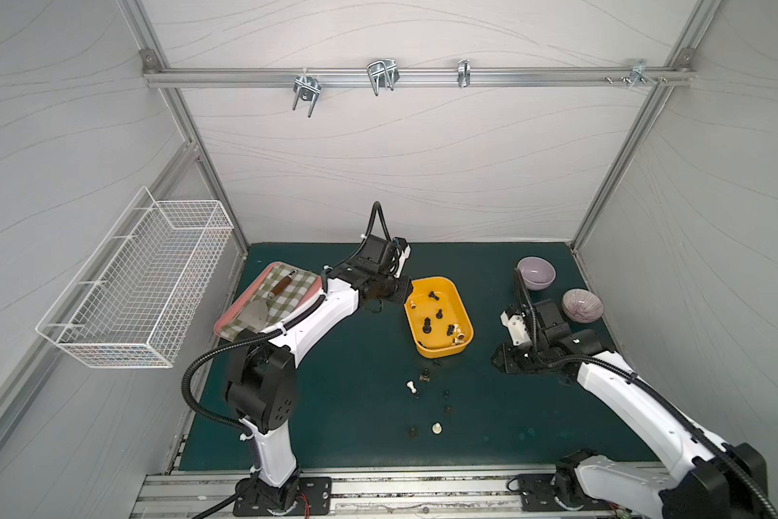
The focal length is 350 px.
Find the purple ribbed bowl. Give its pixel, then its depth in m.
(581, 306), 1.055 m
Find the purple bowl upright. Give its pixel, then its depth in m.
(536, 274), 1.120 m
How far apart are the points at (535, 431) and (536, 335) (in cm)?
34.0
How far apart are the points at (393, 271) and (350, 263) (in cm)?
10.0
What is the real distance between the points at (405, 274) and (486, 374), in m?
0.372
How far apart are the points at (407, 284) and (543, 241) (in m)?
0.701
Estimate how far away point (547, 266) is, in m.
1.104
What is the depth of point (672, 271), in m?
0.846
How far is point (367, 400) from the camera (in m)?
0.893
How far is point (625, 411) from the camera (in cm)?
50.0
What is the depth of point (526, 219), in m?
1.201
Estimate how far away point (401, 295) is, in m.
0.797
